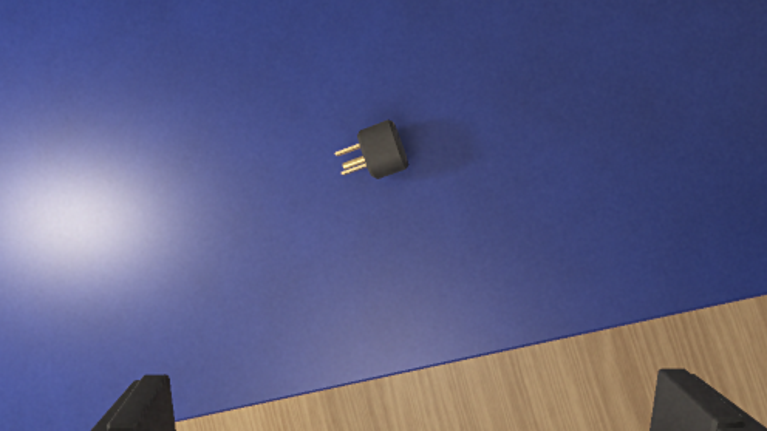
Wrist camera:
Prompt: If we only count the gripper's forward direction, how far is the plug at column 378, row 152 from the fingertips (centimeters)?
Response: 21.6 cm.

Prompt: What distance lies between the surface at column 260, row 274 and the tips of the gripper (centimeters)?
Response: 25.8 cm.

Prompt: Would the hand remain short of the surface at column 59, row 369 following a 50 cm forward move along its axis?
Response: No.

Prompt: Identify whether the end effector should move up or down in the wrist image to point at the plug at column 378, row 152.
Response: Up.

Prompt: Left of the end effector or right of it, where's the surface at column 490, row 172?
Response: Right.

